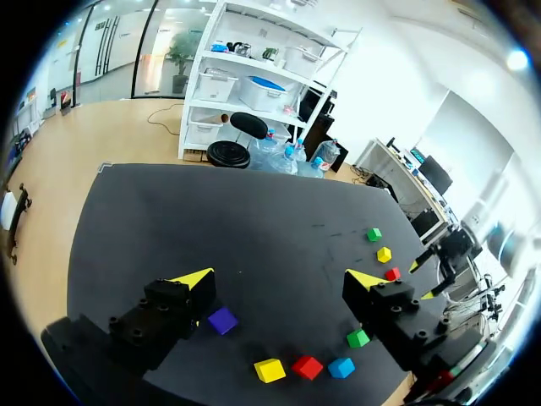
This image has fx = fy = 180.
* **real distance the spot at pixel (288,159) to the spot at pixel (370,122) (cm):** 185
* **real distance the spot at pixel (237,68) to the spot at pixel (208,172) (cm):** 149
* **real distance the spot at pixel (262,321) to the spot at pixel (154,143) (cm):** 191
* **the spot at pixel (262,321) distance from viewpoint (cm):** 23
